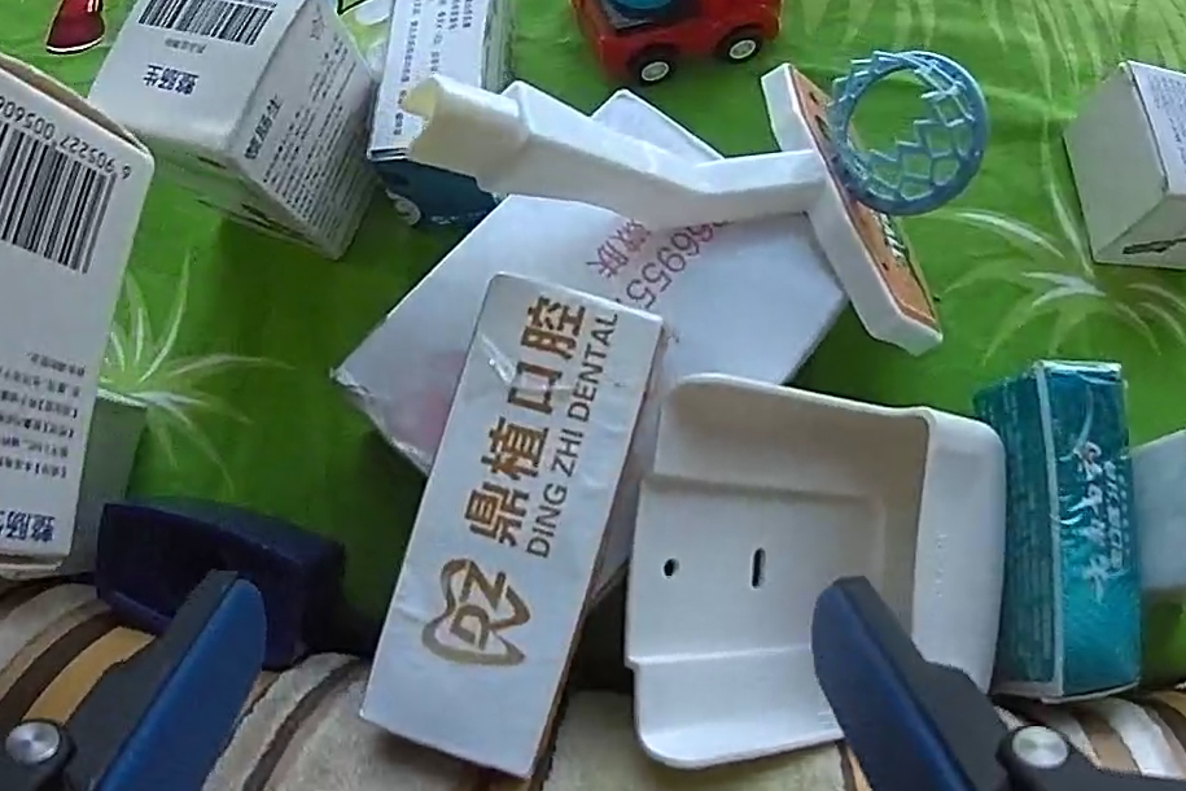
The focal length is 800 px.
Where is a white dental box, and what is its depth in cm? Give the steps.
Location: (516, 528)
Edge pixels: (426, 497), (602, 550)
Span in the image = √((602 − 426)² + (550 − 497)²) = 184 px
Actual span ≈ 3.0 cm
Distance = focal length × actual span ÷ span in the image = 800 × 3.0 ÷ 184 = 13.0 cm
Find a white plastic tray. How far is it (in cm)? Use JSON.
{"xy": [788, 567], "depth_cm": 14.5}
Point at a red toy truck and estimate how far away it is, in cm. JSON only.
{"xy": [678, 3], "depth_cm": 19.0}
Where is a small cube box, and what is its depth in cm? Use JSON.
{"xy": [1164, 165], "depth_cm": 14.5}
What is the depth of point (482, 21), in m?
0.174
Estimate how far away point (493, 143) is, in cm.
11.7
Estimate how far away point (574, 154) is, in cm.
12.5
